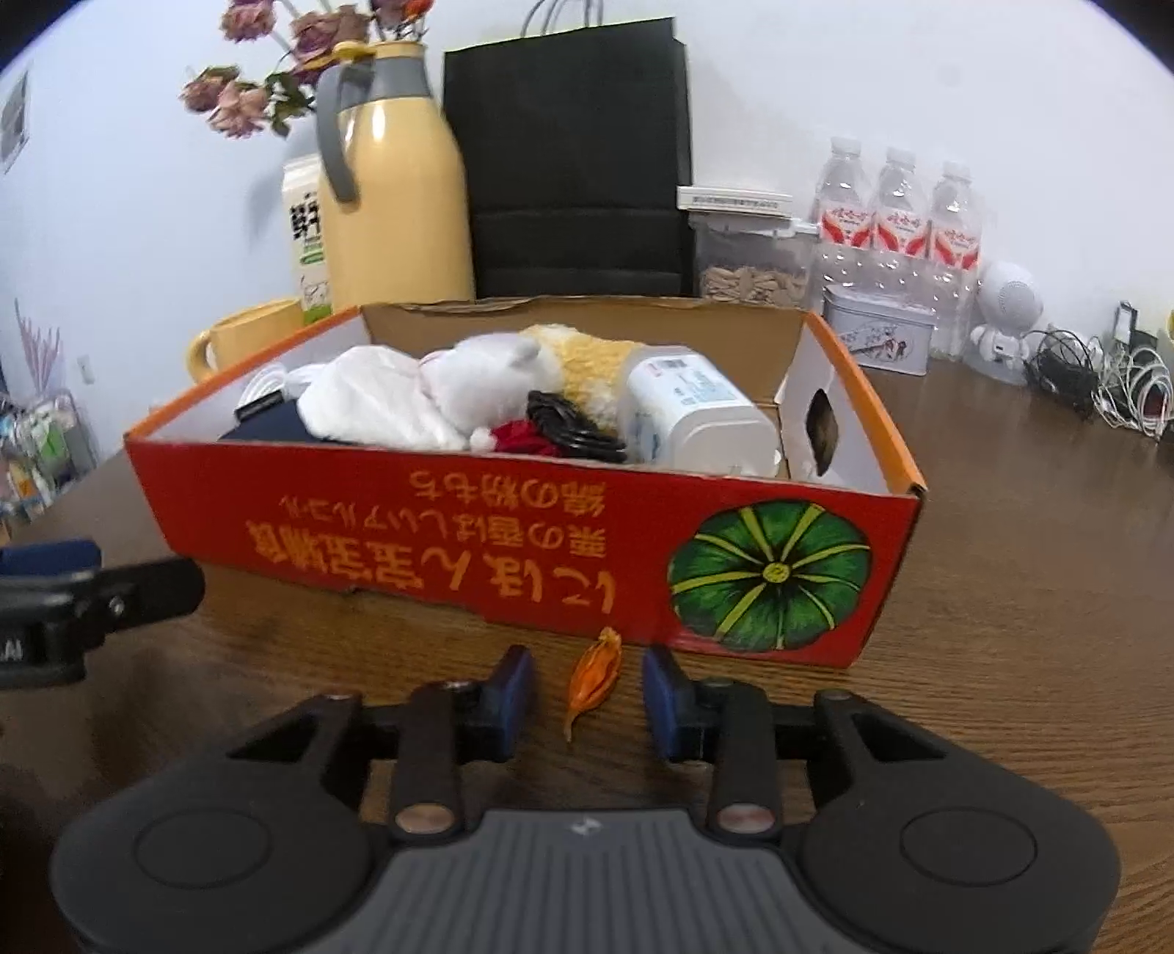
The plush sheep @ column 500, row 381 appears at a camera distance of 9.2 in.
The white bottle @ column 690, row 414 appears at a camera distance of 7.2 in.
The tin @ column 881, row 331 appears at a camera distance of 16.6 in.
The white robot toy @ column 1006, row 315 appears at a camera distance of 16.5 in.
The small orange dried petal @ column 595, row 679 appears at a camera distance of 6.3 in.
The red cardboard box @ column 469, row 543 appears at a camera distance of 6.6 in.
